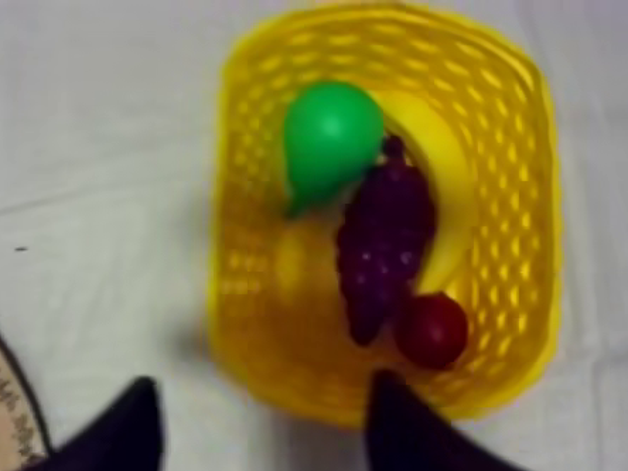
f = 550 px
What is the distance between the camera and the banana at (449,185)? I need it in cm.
Approx. 33.1 cm.

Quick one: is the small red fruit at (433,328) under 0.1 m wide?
Yes.

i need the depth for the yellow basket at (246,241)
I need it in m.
Approx. 0.301 m.

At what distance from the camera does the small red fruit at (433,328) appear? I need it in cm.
Approx. 32.1 cm.

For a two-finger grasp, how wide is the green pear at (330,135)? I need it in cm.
Approx. 5.7 cm.

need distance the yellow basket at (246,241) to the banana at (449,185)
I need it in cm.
Approx. 13.2 cm.

